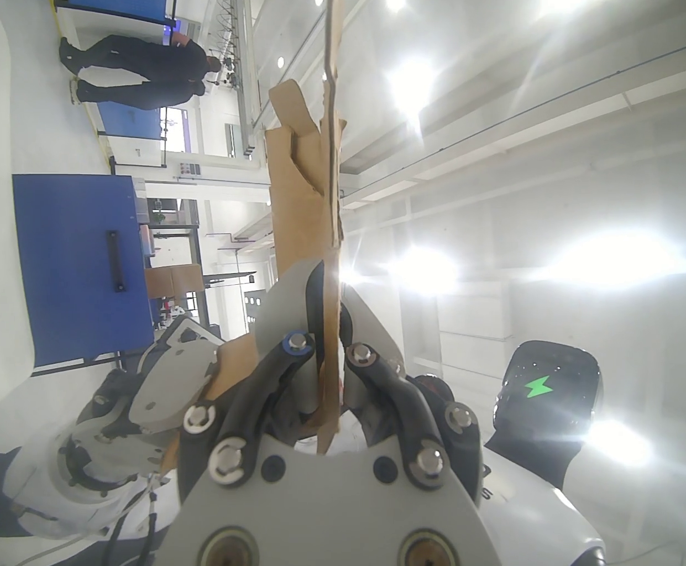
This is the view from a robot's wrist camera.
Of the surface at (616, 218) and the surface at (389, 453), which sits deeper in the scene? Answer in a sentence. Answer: From the camera's viewpoint, the farther of the surface at (616, 218) and the surface at (389, 453) is the surface at (616, 218).
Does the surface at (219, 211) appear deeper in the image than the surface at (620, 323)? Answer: yes
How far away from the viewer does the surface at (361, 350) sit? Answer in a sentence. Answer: The range from the camera to the surface at (361, 350) is 9 cm.
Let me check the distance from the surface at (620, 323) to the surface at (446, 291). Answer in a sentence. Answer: From the surface at (620, 323) to the surface at (446, 291) it is 259 cm.
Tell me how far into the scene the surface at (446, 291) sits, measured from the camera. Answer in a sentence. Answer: From the viewpoint of this photo, the surface at (446, 291) is 535 cm away.
